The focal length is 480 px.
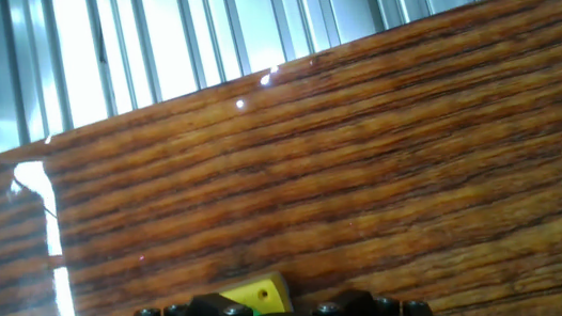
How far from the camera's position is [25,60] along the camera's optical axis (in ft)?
1.414

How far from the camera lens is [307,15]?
0.413 metres

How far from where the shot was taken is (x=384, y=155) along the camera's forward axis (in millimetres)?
388

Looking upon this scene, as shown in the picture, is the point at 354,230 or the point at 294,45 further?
the point at 294,45

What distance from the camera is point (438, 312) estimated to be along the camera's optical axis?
0.367 meters

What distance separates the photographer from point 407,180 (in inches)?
15.07

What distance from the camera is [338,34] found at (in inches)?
16.05

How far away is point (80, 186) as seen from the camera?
1.335 ft

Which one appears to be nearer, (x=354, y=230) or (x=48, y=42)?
(x=354, y=230)

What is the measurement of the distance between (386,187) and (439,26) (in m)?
0.141

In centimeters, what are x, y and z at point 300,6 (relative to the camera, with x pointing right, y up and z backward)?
(1.7, 12.9, -41.4)

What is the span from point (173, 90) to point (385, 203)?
200 millimetres

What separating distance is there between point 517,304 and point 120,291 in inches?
12.18

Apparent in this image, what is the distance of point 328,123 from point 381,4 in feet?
0.365

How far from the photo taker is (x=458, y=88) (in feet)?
1.277

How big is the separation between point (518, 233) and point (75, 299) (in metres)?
0.354

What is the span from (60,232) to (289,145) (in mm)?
201

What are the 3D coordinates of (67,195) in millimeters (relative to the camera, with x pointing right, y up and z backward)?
(-177, -32, -407)

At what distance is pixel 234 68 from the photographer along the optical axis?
411mm

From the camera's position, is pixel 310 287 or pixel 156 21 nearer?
pixel 310 287

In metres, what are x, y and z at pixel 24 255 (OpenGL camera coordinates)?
(-0.211, -0.080, -0.403)
